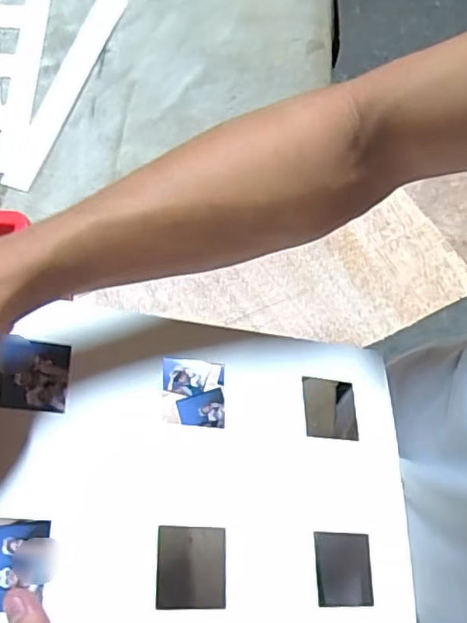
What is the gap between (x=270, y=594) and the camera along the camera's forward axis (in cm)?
32.4

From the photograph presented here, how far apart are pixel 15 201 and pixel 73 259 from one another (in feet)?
1.394

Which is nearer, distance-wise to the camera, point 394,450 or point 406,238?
point 394,450

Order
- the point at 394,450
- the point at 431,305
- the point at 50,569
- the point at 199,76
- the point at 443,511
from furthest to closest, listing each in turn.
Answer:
the point at 199,76 → the point at 431,305 → the point at 394,450 → the point at 443,511 → the point at 50,569

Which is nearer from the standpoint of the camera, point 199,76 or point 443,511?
point 443,511

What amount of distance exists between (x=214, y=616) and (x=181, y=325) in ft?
0.587

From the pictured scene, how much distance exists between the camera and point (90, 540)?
12.07 inches

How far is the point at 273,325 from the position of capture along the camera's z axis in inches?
23.32

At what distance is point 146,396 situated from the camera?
353mm

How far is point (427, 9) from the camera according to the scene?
6.097 feet

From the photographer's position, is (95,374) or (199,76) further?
(199,76)

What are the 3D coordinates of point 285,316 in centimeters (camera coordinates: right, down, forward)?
(5.3, 0.7, 59.8)

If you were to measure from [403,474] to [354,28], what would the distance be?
169.4 centimetres

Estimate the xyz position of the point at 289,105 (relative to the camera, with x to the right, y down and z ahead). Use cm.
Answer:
(3.0, -10.8, 31.7)

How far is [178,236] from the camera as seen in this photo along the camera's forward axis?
302 mm

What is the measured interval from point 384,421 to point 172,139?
0.407 m

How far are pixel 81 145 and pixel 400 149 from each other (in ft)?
1.570

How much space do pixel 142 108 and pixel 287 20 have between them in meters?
0.218

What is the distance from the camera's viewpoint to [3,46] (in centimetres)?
74.0

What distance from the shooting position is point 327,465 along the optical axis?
1.227 feet

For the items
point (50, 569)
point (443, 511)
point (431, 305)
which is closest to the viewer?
point (50, 569)

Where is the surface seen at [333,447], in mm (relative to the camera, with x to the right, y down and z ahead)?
(67, 92, 382)

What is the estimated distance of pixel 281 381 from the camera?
1.294 feet
